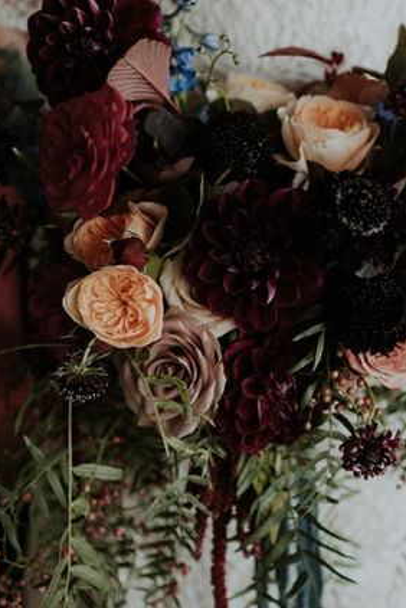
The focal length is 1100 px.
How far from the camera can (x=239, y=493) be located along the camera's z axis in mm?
1084

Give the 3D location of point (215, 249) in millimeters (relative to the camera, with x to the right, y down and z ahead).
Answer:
(11, -47, 952)

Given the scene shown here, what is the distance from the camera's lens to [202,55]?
1325 mm

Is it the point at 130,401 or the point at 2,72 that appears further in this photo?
the point at 2,72

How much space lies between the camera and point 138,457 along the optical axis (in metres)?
1.17

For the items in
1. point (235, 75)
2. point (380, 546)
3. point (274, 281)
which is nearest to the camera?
point (274, 281)

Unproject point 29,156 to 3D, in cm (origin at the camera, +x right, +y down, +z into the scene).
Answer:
(-17, -15, 110)

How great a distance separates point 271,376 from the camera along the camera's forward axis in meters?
0.97

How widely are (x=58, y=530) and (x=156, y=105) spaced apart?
17.3 inches

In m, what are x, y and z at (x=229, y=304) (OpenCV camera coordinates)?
(0.02, 0.00, 0.96)

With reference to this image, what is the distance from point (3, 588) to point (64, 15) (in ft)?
1.95

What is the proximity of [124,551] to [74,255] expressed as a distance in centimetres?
35

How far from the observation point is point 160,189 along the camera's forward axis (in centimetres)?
100

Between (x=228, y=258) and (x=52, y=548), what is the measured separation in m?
0.38

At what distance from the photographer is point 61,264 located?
1.05 metres

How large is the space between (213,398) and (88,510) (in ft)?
0.55

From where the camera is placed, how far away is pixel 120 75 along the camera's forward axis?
97 centimetres

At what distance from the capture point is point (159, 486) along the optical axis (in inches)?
46.5

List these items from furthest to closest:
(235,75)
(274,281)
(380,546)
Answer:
(380,546) → (235,75) → (274,281)

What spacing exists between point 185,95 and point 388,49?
0.39m

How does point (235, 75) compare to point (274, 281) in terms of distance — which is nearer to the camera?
point (274, 281)

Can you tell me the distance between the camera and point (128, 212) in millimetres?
1002
